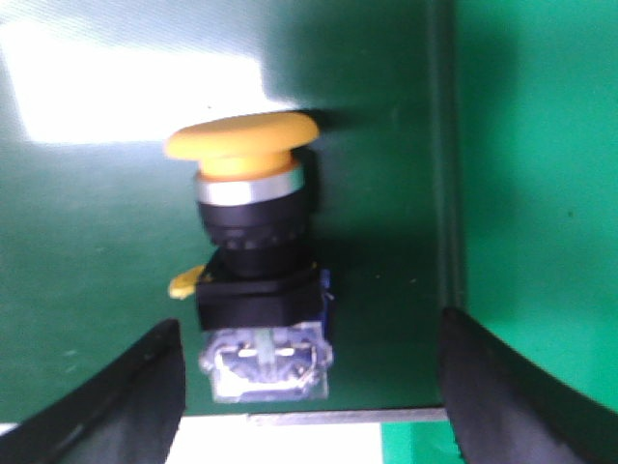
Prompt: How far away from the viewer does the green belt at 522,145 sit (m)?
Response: 0.204 metres.

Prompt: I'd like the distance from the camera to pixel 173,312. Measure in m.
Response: 0.158 metres.

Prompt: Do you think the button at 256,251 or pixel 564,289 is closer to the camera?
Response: The button at 256,251.

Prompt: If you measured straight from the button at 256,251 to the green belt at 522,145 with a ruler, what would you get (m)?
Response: 0.137 metres.

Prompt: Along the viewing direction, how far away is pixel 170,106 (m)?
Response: 0.139 metres.

